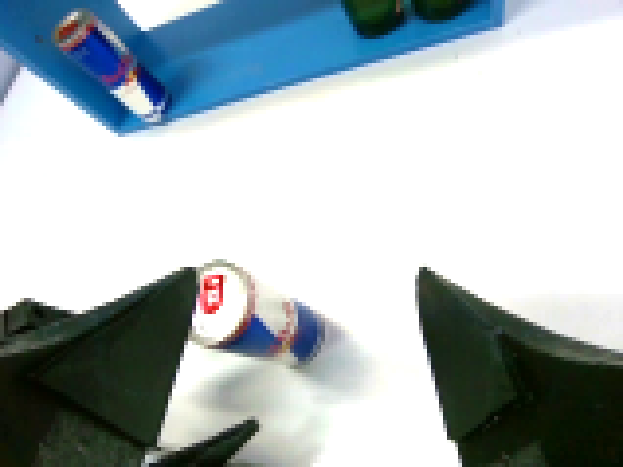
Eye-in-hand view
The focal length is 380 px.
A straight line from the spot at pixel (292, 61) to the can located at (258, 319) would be 35 cm long.
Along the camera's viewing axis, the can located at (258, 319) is 23 cm out.
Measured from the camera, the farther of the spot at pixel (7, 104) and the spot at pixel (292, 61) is the spot at pixel (7, 104).
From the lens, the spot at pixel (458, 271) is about 31 cm away.
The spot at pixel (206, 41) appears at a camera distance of 54 cm.
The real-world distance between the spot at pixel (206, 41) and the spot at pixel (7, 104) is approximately 45 cm.
